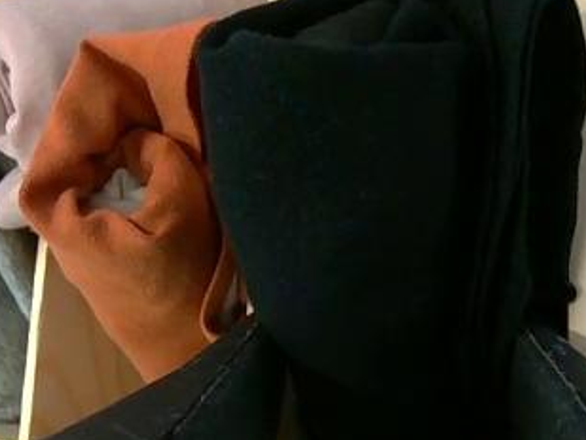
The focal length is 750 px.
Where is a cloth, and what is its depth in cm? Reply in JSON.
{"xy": [395, 107], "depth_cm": 11.0}
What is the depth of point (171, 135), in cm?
16.1
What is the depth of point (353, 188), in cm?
11.3
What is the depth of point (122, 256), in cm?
15.7
